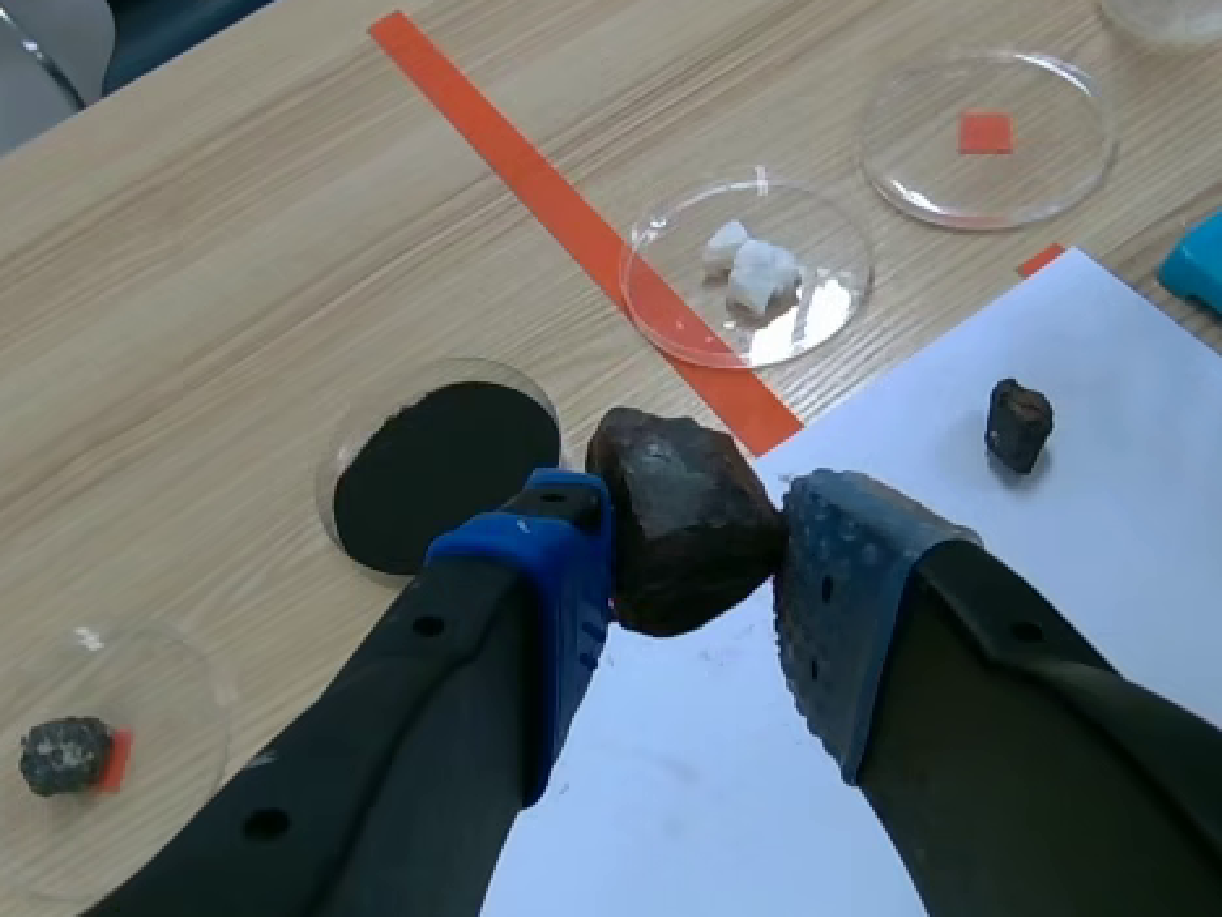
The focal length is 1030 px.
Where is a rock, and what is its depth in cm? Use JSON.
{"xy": [1022, 416], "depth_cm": 30.7}
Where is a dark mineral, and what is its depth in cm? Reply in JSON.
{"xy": [63, 751], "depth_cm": 31.6}
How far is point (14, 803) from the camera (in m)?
0.332
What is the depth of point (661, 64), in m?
0.448
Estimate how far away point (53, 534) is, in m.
0.385
